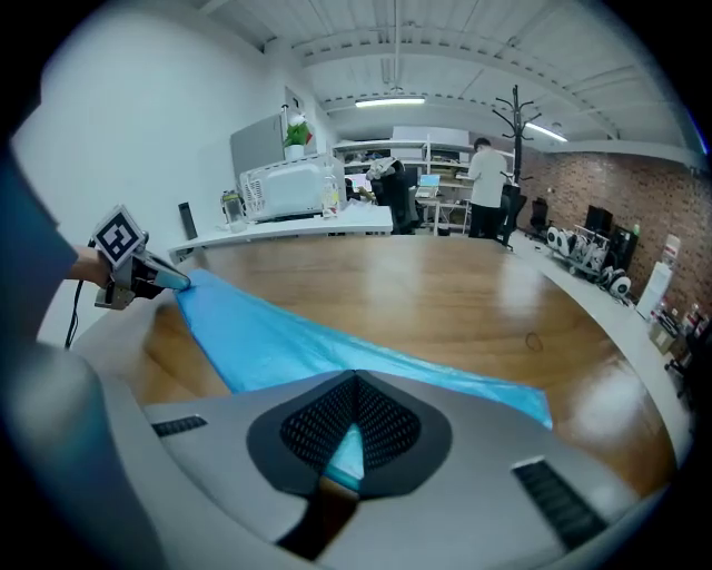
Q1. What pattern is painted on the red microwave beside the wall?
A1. The microwave beside the wall is white rather than red.

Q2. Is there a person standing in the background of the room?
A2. Yes, a person is standing near the shelves in the background.

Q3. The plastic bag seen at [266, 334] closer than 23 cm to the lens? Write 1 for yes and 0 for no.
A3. 1

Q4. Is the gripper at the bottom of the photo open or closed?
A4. Closed on blue material

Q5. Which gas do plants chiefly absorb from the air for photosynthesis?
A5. Carbon dioxide

